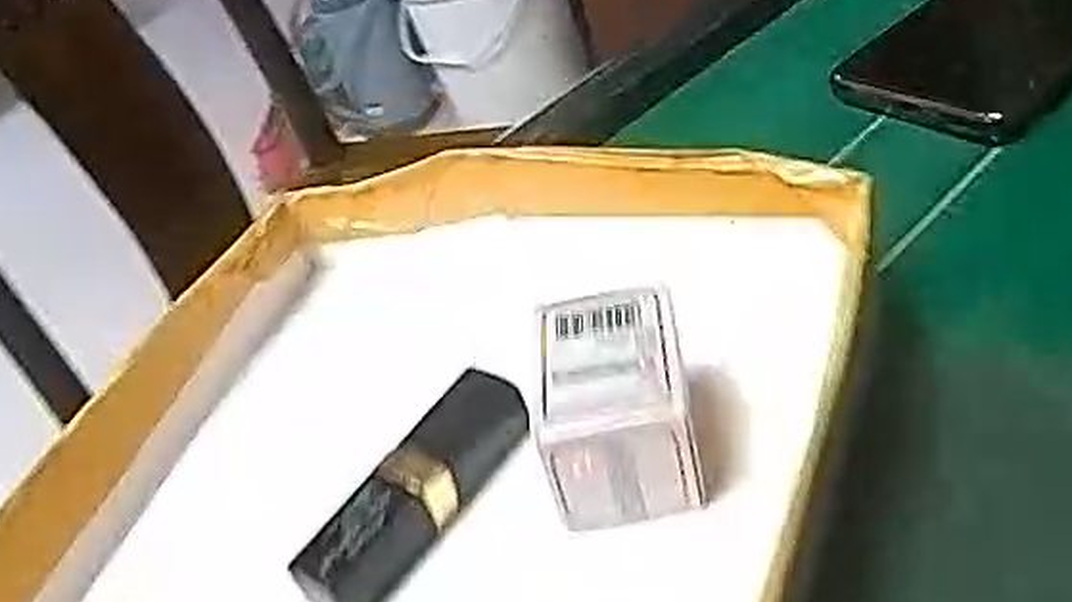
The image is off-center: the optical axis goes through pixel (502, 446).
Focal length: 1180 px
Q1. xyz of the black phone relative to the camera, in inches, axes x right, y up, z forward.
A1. (7.3, 5.9, 14.5)

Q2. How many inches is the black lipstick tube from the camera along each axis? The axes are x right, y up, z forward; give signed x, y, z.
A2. (-0.8, -0.4, 10.9)

